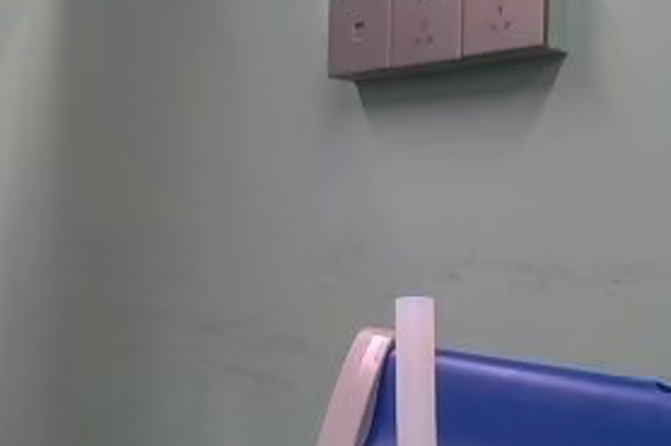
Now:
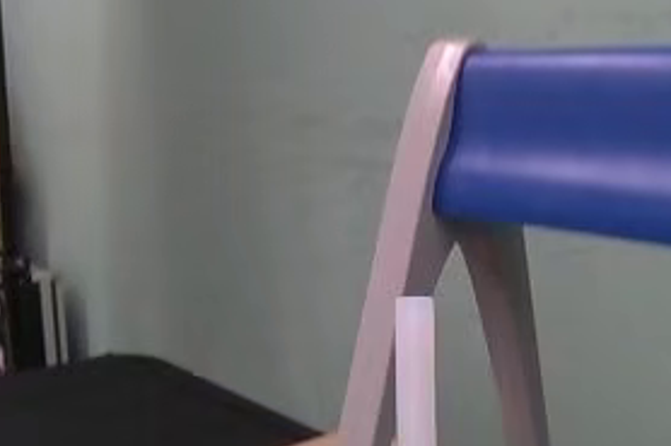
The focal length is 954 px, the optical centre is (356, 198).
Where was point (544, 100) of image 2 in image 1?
[463, 403]
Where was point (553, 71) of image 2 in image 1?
[473, 377]
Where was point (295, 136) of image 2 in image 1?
[196, 342]
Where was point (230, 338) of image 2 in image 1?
out of view
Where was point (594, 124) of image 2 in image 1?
[509, 434]
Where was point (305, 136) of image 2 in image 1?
[205, 343]
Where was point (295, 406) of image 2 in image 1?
out of view
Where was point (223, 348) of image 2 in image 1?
out of view
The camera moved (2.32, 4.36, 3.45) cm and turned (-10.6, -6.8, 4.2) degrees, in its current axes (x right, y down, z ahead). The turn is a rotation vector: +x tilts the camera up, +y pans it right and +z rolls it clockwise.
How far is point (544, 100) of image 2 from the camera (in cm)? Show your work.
Match in image 1: (463, 403)
Lens distortion: small
With the camera's turn undone = (463, 403) rotated by (10.6, 6.8, -4.2) degrees = (585, 213)
Disparity in y = 213 − 100 = 113 px
Pixels from centre = 213 − 198 = 15 px
Depth = (focal length × move down − pixels from centre × move ahead) ÷ disparity = (954 × 4.36 − 15 × 3.45) ÷ 113 = (4159.44 − 51.75) ÷ 113 = 4107.69 ÷ 113 = 36.4 cm
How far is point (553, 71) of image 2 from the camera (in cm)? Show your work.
Match in image 1: (473, 377)
Lens distortion: small
With the camera's turn undone = (473, 377) rotated by (10.6, 6.8, -4.2) degrees = (594, 187)
Disparity in y = 187 − 71 = 116 px
Pixels from centre = 187 − 198 = -11 px
Depth = (focal length × move down − pixels from centre × move ahead) ÷ disparity = (954 × 4.36 − (-11) × 3.45) ÷ 116 = (4159.44 − (-37.95)) ÷ 116 = 4197.39 ÷ 116 = 36.2 cm
